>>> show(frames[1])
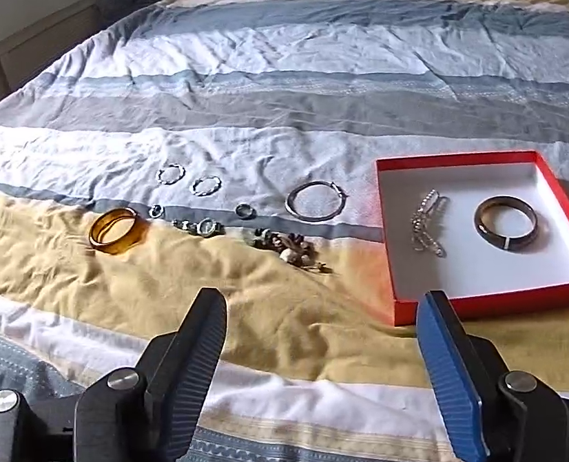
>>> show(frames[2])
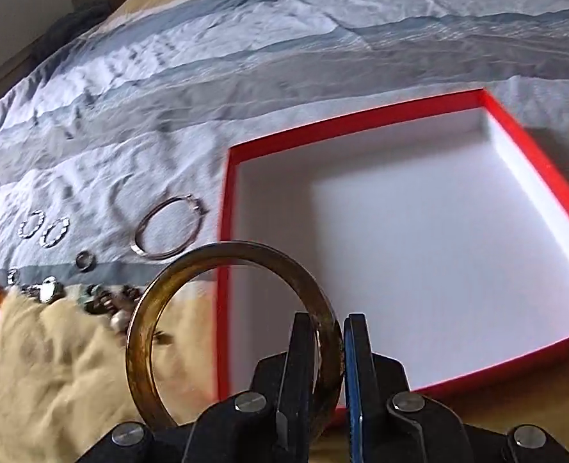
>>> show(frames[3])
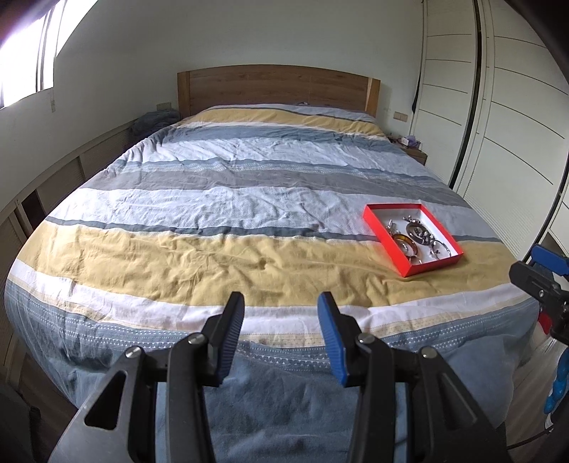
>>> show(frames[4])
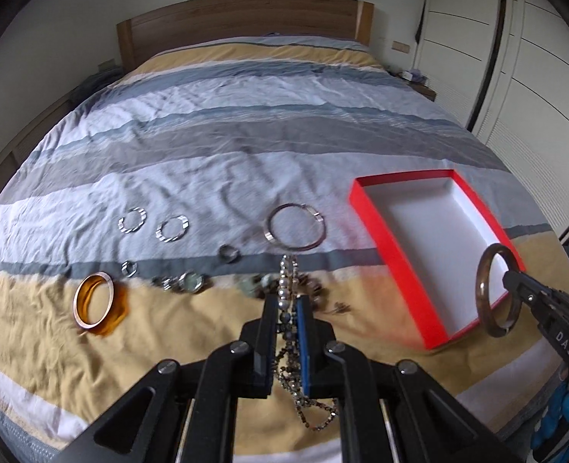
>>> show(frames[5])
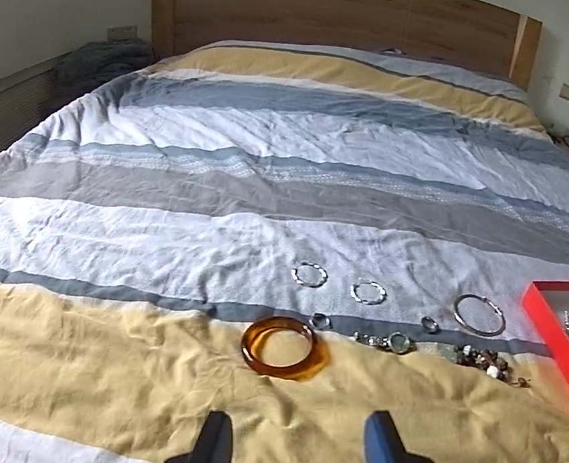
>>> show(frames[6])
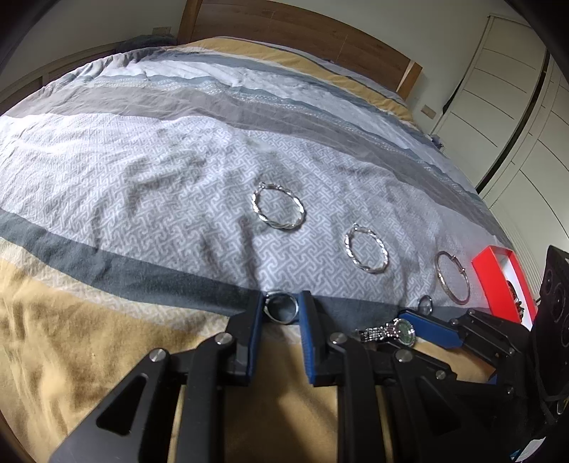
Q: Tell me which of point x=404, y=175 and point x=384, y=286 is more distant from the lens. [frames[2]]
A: point x=404, y=175
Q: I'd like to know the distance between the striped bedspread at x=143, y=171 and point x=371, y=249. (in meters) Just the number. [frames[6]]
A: 0.183
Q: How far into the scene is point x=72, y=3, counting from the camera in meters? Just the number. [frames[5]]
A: 1.655
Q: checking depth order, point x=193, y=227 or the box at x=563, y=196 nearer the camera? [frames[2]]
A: box at x=563, y=196
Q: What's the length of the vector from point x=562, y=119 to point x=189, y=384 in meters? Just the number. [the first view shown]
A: 0.667
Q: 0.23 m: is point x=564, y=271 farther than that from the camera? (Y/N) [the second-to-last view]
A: Y
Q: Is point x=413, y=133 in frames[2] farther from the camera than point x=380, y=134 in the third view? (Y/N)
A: N
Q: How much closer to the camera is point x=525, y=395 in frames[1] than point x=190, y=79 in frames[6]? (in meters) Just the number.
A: 0.265
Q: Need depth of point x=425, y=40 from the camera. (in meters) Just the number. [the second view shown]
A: 0.443
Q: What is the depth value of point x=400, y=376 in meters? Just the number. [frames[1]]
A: 0.321
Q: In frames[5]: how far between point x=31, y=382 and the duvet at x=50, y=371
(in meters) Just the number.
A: 0.024
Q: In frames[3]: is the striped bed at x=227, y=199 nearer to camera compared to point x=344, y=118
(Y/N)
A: Y
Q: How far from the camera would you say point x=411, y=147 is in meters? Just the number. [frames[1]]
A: 0.547
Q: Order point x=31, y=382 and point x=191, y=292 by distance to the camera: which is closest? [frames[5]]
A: point x=31, y=382
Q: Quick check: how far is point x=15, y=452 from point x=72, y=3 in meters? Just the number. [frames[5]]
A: 2.137
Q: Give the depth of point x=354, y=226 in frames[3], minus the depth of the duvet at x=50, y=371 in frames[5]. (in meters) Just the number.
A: 0.163
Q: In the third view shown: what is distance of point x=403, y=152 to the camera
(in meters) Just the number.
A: 1.120
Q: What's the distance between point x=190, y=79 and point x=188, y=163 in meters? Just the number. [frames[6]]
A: 0.347
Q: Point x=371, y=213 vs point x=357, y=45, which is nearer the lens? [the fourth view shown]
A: point x=371, y=213
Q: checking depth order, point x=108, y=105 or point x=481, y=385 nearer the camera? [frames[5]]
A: point x=481, y=385
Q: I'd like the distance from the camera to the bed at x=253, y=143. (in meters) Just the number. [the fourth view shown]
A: 0.381
